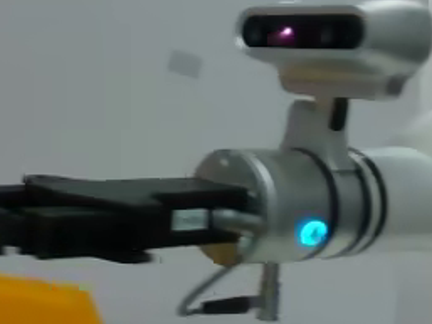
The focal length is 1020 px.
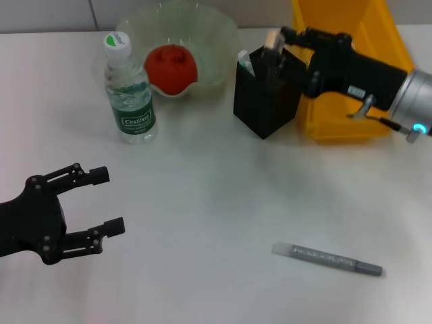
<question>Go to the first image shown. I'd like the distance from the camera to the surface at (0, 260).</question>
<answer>977 millimetres.</answer>
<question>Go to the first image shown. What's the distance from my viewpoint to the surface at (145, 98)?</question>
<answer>Close to 939 millimetres.</answer>
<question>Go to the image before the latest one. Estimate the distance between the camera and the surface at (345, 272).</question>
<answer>913 millimetres from the camera.</answer>
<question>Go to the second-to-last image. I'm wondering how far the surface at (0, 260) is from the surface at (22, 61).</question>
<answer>It's about 195 millimetres.</answer>
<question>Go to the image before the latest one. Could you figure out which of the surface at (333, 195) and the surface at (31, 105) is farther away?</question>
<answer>The surface at (31, 105) is further away.</answer>
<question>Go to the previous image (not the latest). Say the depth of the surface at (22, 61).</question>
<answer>Its depth is about 959 millimetres.</answer>
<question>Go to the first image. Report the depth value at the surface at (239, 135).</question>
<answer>It's about 925 millimetres away.</answer>
